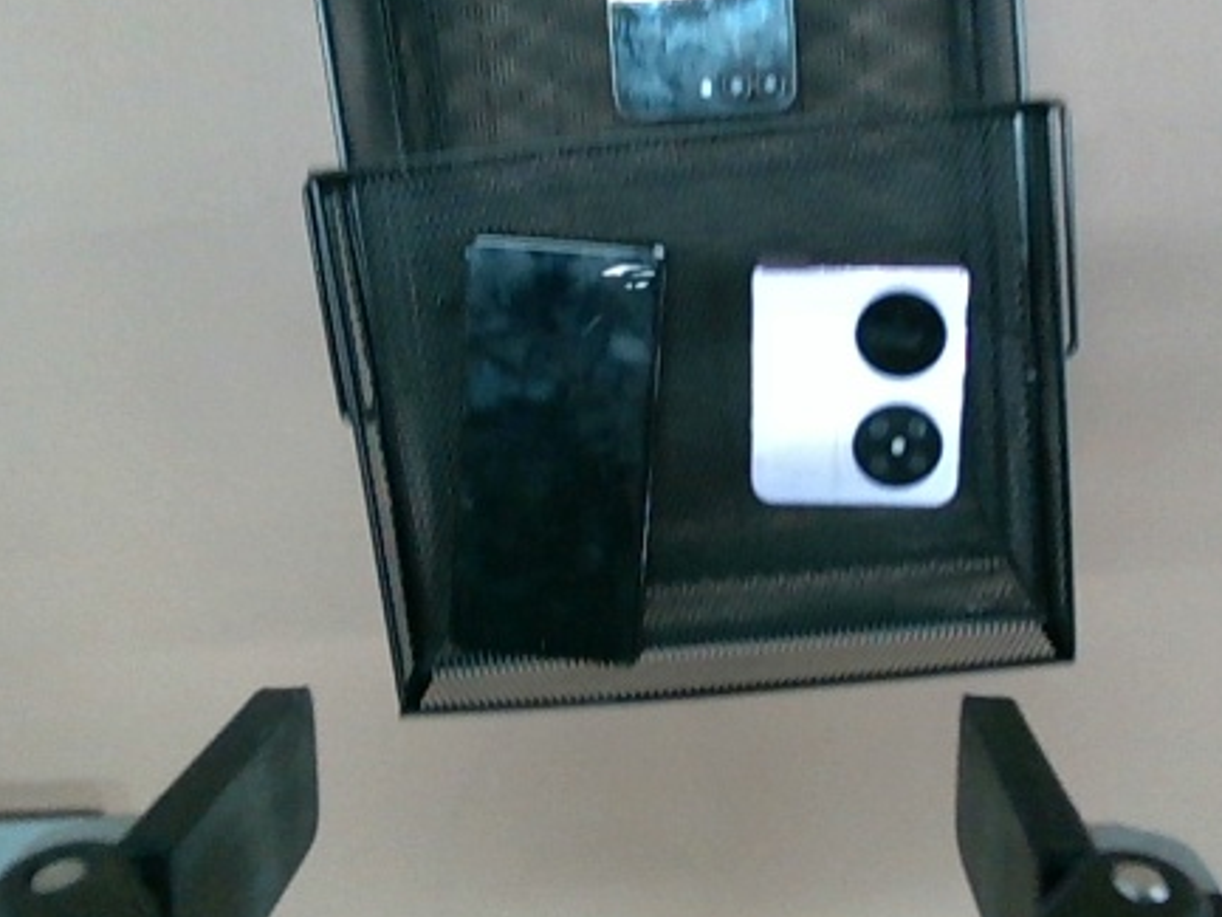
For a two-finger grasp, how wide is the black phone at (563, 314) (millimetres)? 68 millimetres
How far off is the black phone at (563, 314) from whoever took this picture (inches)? 15.4 inches
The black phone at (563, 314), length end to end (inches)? 6.2 inches
